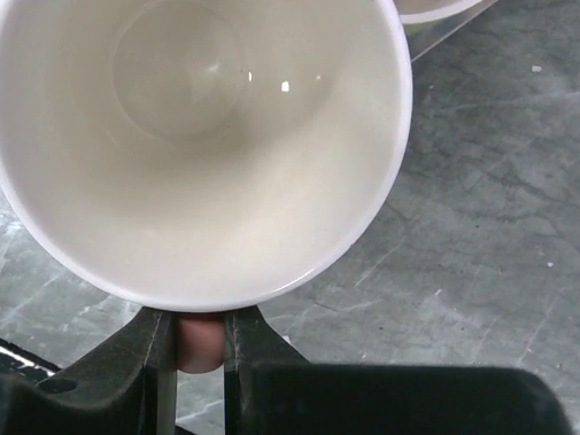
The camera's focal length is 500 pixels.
Going straight from the surface at (133, 92) to the surface at (538, 208) covers 8.2 in.
In this image, the depth of the surface at (100, 47) is roughly 4.9 in.
The image puts the surface at (83, 117) at a depth of 4.8 in.
